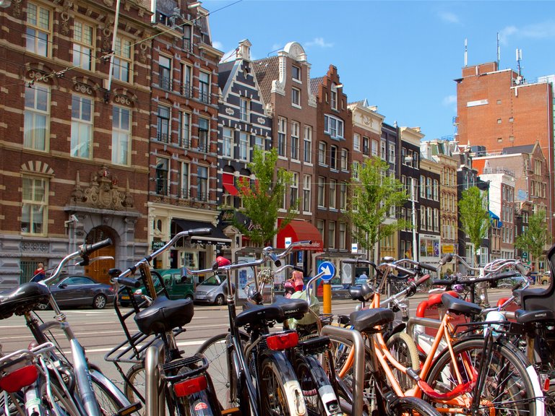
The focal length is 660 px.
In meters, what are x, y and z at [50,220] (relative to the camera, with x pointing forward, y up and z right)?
(26.56, -0.50, -8.93)

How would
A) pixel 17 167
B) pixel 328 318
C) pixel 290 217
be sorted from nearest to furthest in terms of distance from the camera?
pixel 328 318 → pixel 17 167 → pixel 290 217

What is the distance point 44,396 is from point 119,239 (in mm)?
26065

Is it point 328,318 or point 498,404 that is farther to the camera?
point 328,318

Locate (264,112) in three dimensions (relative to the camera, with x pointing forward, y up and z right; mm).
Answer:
(38088, 5515, -719)

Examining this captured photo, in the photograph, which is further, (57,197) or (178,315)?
(57,197)

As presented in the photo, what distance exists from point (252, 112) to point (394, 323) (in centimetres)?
3220

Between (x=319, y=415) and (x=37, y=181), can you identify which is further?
(x=37, y=181)

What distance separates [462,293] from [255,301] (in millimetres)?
3256

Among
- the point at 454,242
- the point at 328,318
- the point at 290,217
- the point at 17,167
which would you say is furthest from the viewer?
the point at 454,242

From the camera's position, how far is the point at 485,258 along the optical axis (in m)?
67.5

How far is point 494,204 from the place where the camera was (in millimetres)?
71794

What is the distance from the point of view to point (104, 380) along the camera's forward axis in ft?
12.9

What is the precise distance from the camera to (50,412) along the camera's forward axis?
11.3 ft

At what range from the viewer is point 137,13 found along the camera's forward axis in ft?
99.4

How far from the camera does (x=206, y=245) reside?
32881 mm

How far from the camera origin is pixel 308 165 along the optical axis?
1631 inches

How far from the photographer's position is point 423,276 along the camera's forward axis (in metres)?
5.84

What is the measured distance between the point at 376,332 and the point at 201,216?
28669 mm

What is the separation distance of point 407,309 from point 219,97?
29.3 meters

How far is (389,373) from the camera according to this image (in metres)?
4.58

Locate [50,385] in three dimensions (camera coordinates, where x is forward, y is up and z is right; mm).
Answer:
(3521, -929, -1188)

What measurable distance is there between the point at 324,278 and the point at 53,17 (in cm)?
2283
